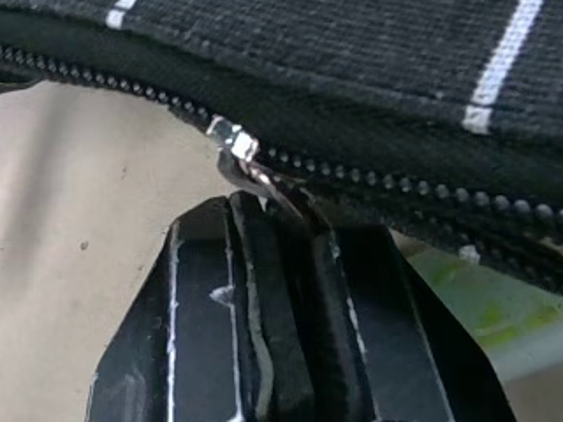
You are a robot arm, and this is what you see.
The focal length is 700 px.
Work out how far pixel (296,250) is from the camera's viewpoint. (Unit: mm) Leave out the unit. 78
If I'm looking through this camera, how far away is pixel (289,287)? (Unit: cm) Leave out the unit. 7.3
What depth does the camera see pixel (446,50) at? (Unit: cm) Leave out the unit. 6.3
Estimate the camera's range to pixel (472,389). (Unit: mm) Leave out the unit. 66
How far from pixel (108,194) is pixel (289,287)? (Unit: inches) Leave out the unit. 4.0
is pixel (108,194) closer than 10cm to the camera nope
